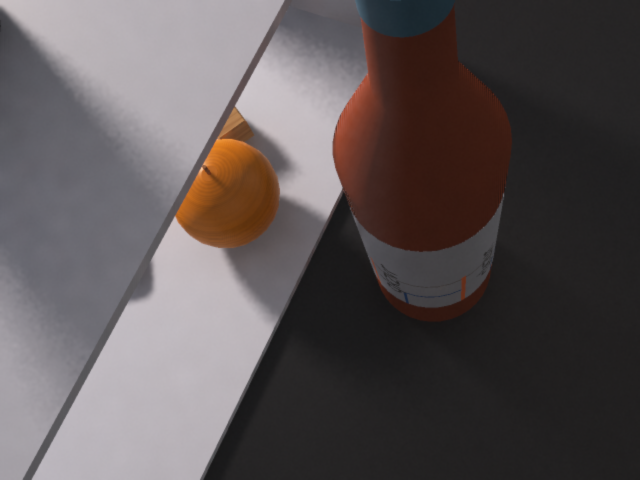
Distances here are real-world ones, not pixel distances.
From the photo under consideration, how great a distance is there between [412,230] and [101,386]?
28.4cm

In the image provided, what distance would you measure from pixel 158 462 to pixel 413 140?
30.4 centimetres

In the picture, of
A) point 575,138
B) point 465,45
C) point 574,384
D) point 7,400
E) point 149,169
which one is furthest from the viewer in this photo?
point 465,45

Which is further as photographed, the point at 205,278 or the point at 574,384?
the point at 205,278

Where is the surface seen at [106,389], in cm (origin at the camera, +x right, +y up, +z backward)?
(-14.5, -10.2, -48.3)

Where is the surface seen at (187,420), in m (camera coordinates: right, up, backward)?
(-0.087, -0.118, -0.466)

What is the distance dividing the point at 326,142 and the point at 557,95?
166mm

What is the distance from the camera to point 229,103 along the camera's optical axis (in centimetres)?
30.6

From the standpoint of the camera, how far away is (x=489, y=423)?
0.438 meters

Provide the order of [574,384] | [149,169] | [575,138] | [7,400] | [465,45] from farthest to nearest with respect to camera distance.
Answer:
[465,45], [575,138], [574,384], [149,169], [7,400]

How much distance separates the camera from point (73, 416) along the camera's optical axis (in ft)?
1.577

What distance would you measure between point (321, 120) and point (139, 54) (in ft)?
0.707

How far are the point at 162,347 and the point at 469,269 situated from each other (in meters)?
0.225

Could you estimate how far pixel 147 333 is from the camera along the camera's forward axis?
1.609 ft

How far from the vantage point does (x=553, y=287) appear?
1.502 feet

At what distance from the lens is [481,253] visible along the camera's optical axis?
0.361 metres

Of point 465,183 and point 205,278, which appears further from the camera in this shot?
point 205,278

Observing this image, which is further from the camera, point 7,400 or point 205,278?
point 205,278

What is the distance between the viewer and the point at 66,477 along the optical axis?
1.536 ft

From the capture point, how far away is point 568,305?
453 millimetres

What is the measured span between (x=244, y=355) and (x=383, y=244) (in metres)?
0.178

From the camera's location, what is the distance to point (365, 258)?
19.16 inches

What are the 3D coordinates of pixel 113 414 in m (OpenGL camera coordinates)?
(-0.139, -0.117, -0.476)
